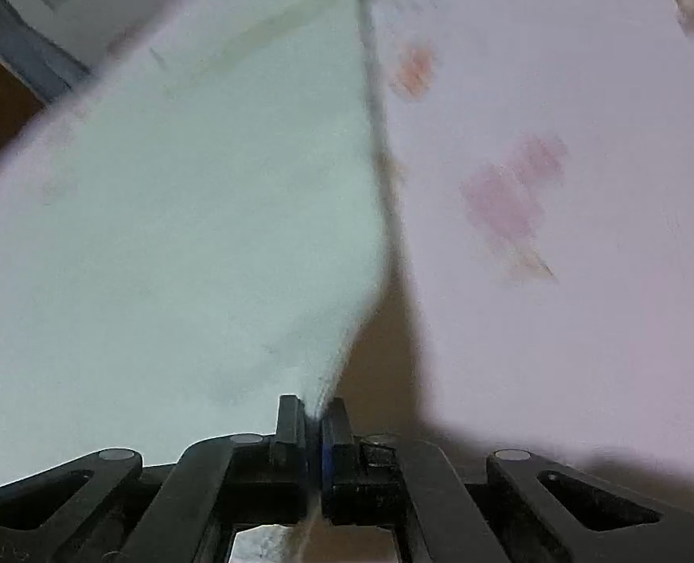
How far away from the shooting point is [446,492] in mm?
81

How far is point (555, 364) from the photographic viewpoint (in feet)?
0.51

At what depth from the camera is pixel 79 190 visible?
52.7cm

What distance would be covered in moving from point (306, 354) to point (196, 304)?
0.09 metres

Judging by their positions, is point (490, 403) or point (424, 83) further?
point (424, 83)

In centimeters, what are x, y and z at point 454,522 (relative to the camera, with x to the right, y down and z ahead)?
(1.4, 3.1, 7.2)

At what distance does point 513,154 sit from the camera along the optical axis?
20.8 cm

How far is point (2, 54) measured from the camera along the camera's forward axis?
1888 millimetres

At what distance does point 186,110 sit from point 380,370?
345 millimetres

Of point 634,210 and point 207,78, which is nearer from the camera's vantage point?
point 634,210

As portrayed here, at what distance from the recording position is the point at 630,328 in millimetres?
147

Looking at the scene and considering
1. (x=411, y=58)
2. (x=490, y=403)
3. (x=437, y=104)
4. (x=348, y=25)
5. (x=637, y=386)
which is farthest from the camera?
(x=348, y=25)

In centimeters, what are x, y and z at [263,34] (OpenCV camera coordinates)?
(-6.7, -20.2, 45.0)

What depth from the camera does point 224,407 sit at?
0.23 m

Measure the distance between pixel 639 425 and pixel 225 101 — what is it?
1.199 ft

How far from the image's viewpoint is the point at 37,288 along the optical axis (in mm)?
452

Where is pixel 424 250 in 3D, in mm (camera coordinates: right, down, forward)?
(28, -11, 211)

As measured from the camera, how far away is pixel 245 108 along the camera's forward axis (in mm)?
381

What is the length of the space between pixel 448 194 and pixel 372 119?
0.261 ft

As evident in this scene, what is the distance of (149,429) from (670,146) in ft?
0.77

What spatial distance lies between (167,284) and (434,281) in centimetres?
16.7

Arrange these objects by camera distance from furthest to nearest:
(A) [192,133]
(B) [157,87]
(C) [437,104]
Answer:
(B) [157,87], (A) [192,133], (C) [437,104]
